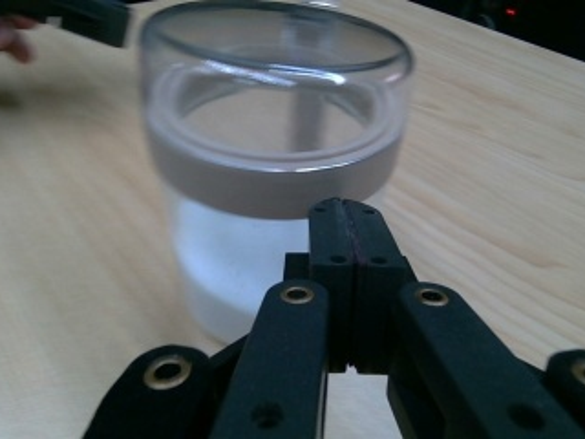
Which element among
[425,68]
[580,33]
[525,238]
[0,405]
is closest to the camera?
[0,405]

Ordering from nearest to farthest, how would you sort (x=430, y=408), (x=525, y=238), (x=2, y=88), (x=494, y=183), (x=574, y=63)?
(x=430, y=408)
(x=525, y=238)
(x=494, y=183)
(x=2, y=88)
(x=574, y=63)

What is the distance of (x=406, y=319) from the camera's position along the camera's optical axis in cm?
6.9

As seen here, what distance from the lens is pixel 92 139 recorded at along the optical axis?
0.827ft

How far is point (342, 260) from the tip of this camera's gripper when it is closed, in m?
0.029

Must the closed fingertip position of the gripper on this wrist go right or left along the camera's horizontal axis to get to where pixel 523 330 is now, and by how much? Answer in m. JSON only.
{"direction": "right", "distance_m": 0.090}

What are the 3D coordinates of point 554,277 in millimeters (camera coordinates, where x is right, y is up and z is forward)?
(133, -29, 195)

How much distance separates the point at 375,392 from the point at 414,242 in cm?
8.5

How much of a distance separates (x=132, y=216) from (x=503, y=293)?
18.8 cm

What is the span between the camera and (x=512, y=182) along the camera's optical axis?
25.1 cm

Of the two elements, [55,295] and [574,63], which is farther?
[574,63]

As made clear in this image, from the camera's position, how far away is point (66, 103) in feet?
0.916

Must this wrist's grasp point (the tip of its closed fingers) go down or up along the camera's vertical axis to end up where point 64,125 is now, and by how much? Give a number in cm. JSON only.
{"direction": "up", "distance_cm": 7.0}

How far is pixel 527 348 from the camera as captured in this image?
0.165 metres

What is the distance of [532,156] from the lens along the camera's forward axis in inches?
10.78

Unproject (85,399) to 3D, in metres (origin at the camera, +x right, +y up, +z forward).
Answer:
(-0.073, -0.063, 0.141)

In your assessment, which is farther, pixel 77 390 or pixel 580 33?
pixel 580 33

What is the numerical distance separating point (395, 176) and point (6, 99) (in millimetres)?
267

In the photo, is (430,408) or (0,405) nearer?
(430,408)

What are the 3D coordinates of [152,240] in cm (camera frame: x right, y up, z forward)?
(-6.8, -1.0, 19.6)

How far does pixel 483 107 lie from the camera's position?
1.060 ft

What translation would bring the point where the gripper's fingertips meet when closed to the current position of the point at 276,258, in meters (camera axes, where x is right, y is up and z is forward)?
(-0.018, -0.005, 0.023)

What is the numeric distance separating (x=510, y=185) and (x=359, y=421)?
18.4cm

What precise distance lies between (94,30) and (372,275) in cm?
25.4

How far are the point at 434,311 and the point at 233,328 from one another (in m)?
0.100

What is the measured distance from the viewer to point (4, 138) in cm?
24.6

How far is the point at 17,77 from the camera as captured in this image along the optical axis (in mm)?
299
